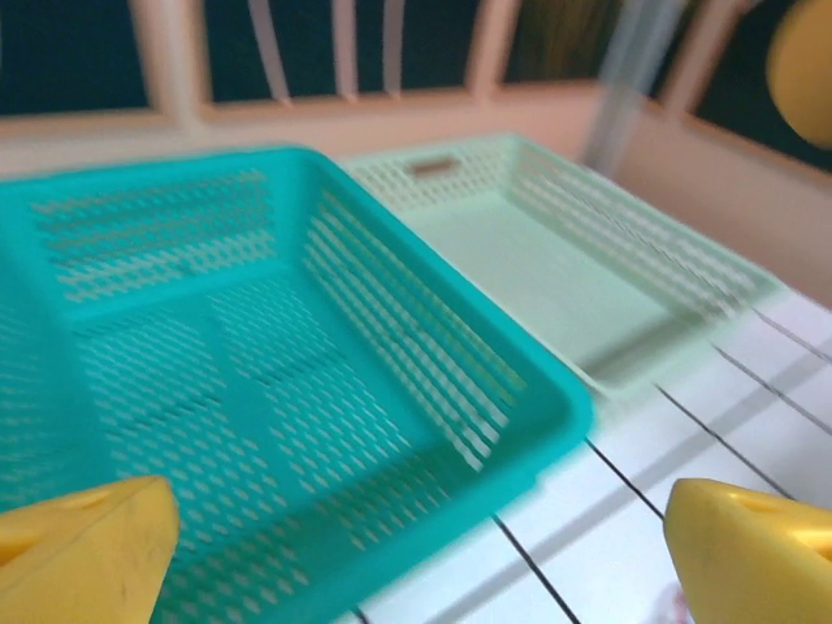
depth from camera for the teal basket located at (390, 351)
about 382 mm
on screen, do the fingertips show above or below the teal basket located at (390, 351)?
below
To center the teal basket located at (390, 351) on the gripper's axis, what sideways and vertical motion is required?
left: 20 mm; down: 122 mm
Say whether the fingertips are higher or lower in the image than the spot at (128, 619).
higher
